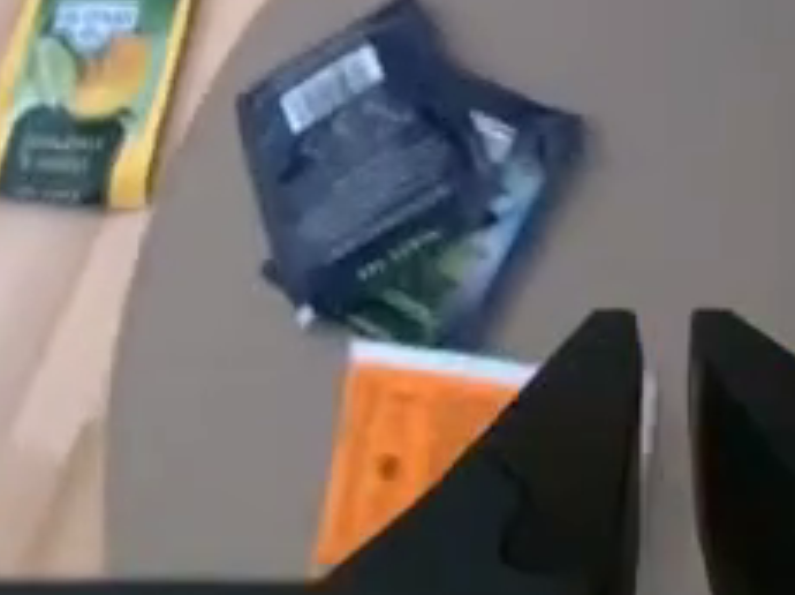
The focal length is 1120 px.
Does the blue packet fit in 0.03m of space side to side? Answer in JSON.
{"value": false}
Checking: how far is the blue packet from my camera right now? I need it in metres. Answer in JSON.
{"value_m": 0.297}
